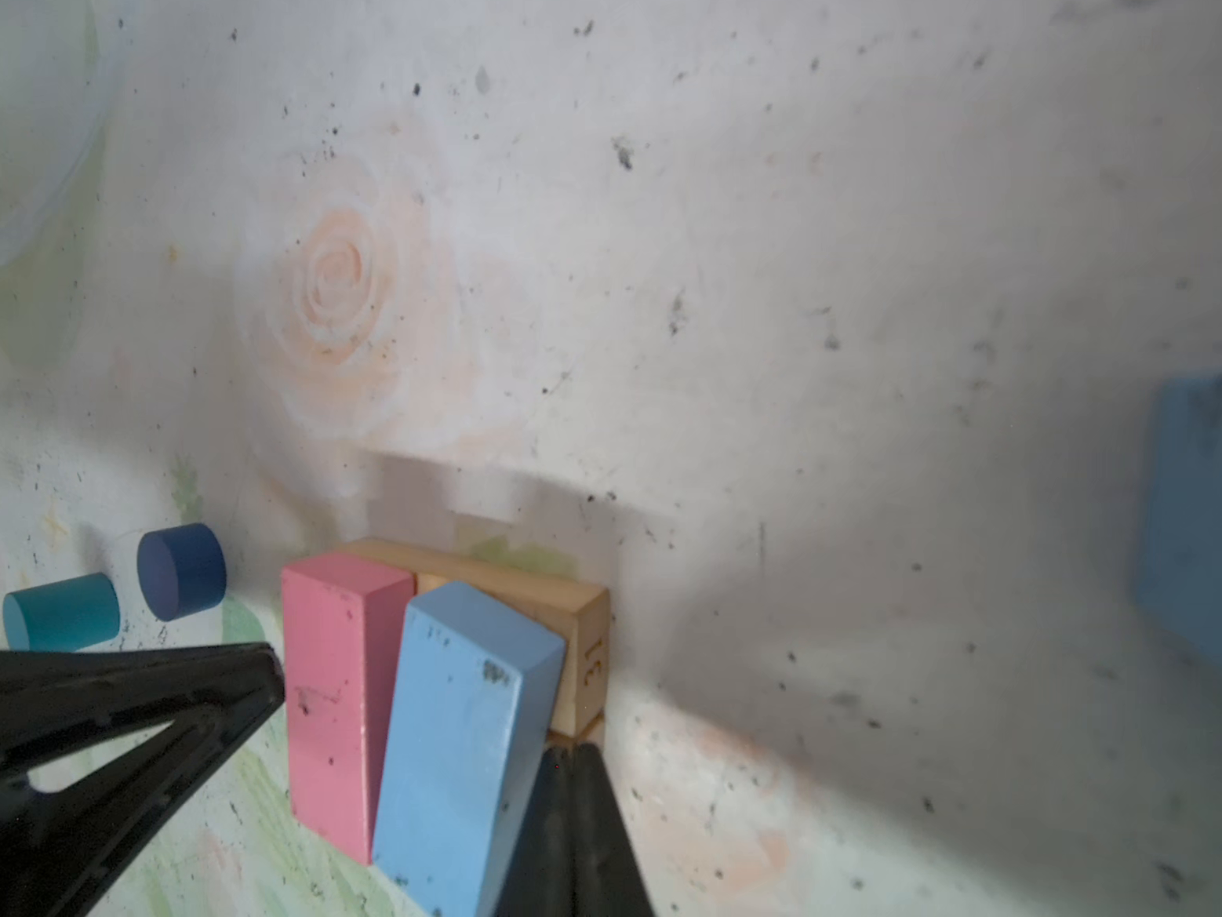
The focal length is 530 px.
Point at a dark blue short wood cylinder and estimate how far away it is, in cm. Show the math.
Location: (180, 558)
Endpoints: (139, 581), (224, 560)
Span in the image = √((224 − 139)² + (581 − 560)²) = 88 px
Physical span ≈ 3.1 cm
Depth = focal length × physical span ÷ span in the image = 530 × 3.1 ÷ 88 = 18.7 cm
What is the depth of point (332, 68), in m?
0.136
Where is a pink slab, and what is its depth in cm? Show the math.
Location: (347, 594)
Endpoints: (308, 826), (352, 556)
Span in the image = √((352 − 308)² + (826 − 556)²) = 274 px
Physical span ≈ 6.1 cm
Depth = focal length × physical span ÷ span in the image = 530 × 6.1 ÷ 274 = 11.8 cm
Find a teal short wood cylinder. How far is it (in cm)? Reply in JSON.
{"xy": [60, 617], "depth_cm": 22.2}
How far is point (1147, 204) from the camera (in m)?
0.067
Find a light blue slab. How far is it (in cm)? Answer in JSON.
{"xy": [478, 664], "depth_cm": 9.3}
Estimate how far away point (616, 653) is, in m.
0.113
